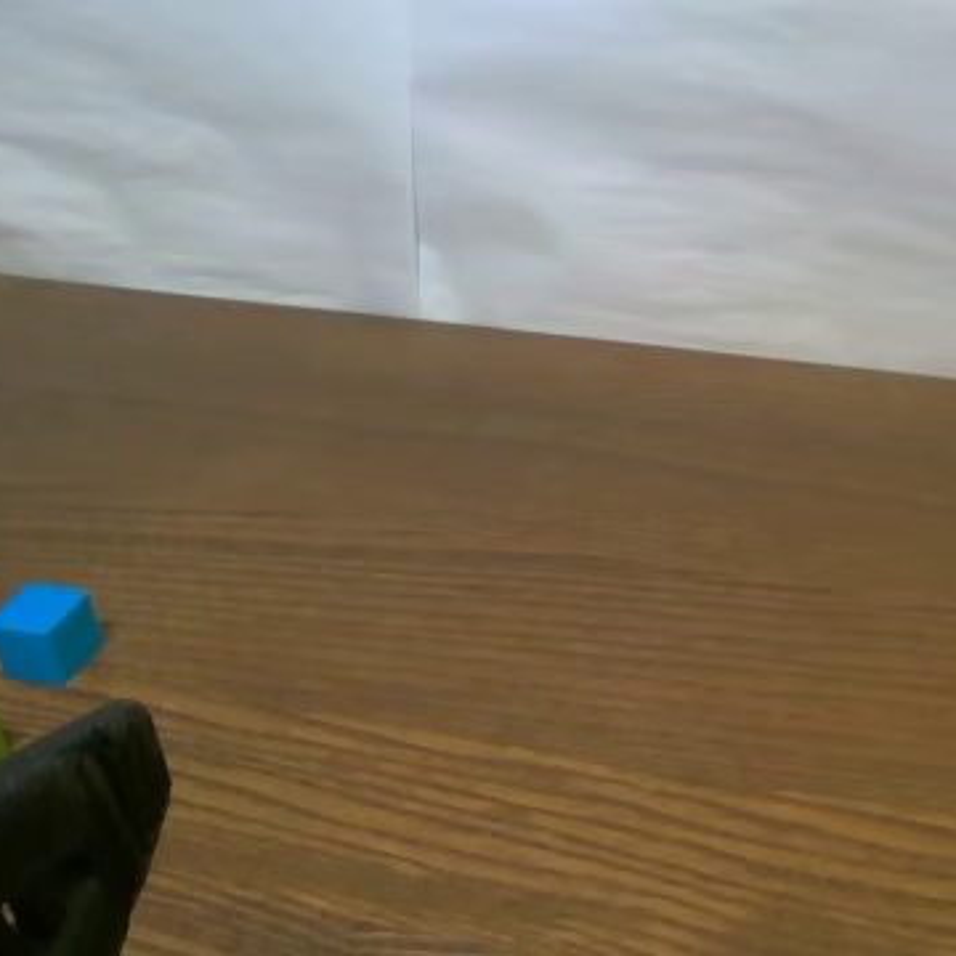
Give your best guess for how wide the blue cube near (x=41, y=628) is.
A. 0.041 metres B. 0.072 metres
A. 0.041 metres
Estimate the camera's range to the blue cube near (x=41, y=628).
A. 0.678 metres B. 0.153 metres C. 0.322 metres D. 0.073 metres
C. 0.322 metres
